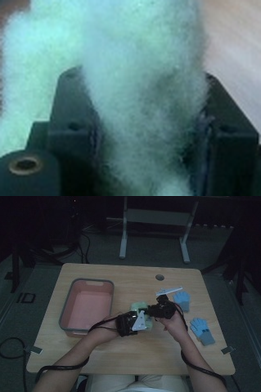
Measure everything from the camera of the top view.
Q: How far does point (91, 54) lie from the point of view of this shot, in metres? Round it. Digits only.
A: 0.08
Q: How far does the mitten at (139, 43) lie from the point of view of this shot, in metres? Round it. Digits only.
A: 0.07
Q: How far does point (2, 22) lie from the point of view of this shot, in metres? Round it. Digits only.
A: 0.22
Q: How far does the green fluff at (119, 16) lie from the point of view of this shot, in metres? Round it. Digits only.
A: 0.08
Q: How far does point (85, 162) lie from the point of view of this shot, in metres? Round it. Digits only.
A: 0.07
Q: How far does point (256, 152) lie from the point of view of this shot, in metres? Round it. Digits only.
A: 0.08
